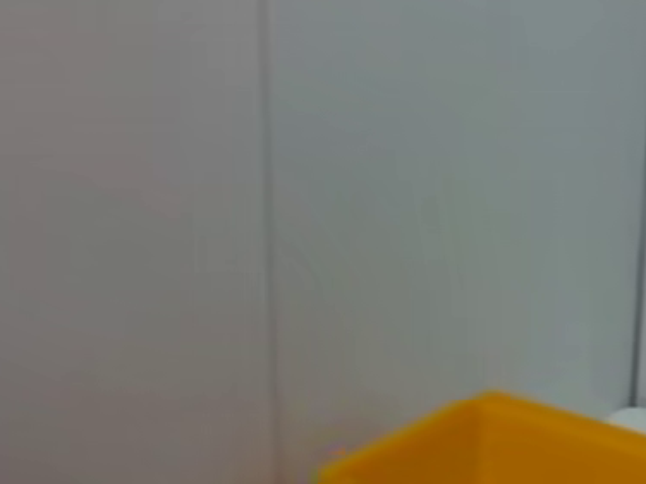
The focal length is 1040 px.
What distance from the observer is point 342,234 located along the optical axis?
0.58 metres

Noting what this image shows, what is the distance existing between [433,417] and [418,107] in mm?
181

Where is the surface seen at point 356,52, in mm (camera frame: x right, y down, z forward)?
(18, -102, 564)

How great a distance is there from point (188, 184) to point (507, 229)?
27.7 cm

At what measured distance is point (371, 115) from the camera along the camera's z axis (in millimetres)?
581

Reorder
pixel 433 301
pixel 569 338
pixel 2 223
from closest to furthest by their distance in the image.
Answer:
pixel 2 223
pixel 433 301
pixel 569 338

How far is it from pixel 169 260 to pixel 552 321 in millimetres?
363

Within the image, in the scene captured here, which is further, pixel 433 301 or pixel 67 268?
pixel 433 301

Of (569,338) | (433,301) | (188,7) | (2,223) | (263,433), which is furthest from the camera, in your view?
(569,338)

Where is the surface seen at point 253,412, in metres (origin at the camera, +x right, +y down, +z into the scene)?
(-0.037, 0.090, 0.552)

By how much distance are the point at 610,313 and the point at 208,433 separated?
41.7 cm

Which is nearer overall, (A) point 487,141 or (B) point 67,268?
(B) point 67,268

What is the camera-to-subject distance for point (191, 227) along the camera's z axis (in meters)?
0.50

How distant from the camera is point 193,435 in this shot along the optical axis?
524mm

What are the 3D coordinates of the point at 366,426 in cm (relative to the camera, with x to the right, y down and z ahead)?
(2.6, 11.1, 62.2)

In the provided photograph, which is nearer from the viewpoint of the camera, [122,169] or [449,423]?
[122,169]

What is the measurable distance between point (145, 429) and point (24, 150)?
0.15 metres

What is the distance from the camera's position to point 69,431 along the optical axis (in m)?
0.47

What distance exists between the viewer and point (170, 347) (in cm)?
50.5

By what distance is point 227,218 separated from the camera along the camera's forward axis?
51.8 cm

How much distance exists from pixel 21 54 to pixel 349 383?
0.893 feet

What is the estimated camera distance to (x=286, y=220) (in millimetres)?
547

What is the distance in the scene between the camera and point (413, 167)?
2.017 feet
